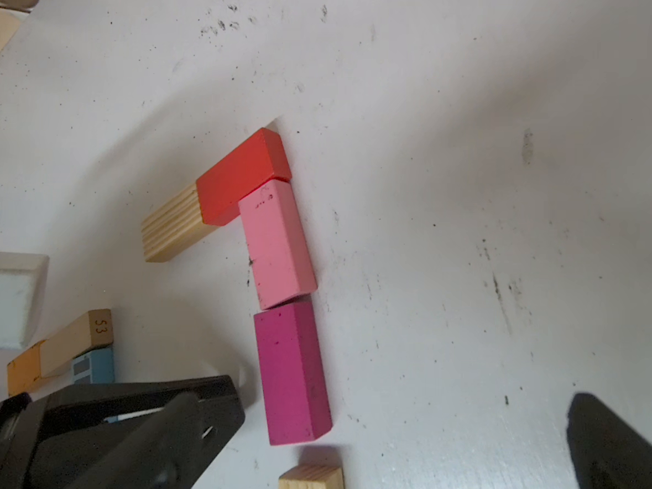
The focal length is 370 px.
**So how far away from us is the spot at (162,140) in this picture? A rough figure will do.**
30 centimeters

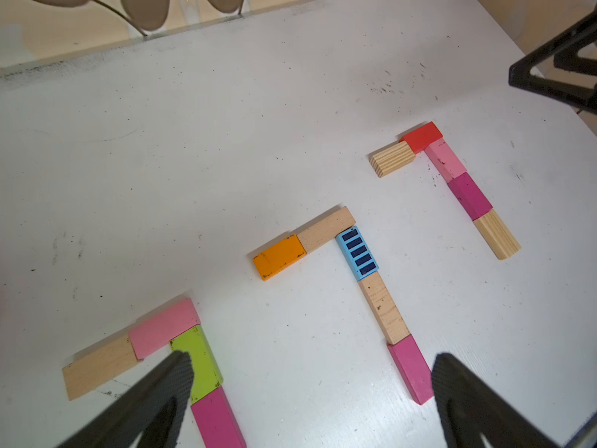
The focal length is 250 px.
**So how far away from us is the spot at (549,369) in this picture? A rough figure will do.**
28 centimeters

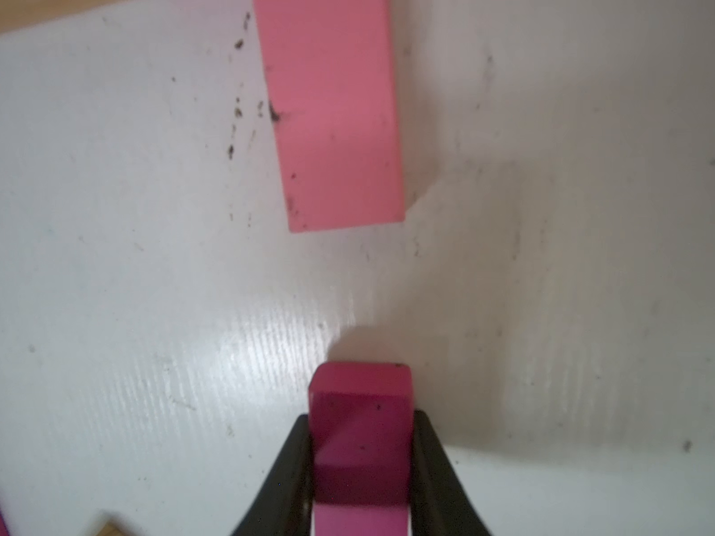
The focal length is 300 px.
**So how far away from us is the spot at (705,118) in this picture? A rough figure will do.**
8 centimeters

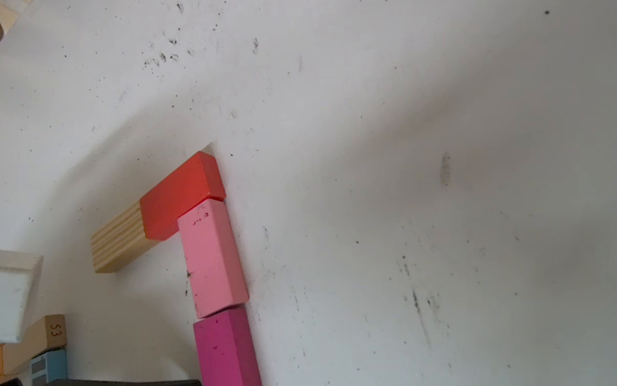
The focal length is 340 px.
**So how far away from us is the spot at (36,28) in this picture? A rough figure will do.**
39 centimeters

